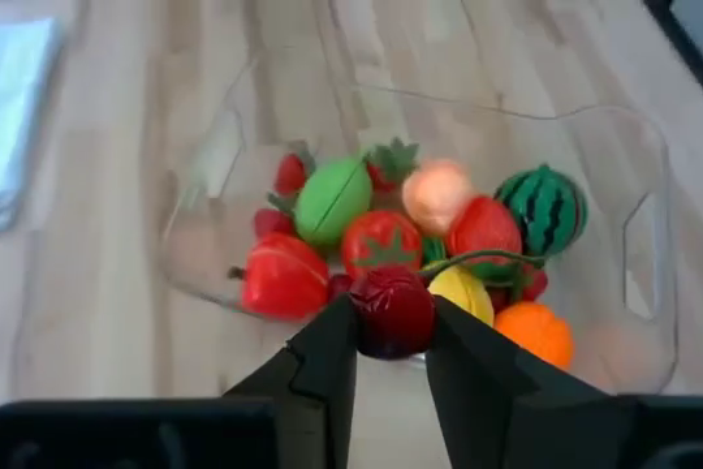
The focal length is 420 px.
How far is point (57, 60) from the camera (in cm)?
41.3
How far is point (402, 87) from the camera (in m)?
0.39
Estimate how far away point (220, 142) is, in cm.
37.0
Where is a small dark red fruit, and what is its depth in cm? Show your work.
Pixel: (391, 297)
Endpoints: (386, 265), (401, 357)
Span in pixels = sqrt((401 - 386)^2 + (357 - 265)^2) = 93 px
Actual span ≈ 2.2 cm
Depth = focal length * actual span / span in pixels = 420 * 2.2 / 93 = 9.9 cm
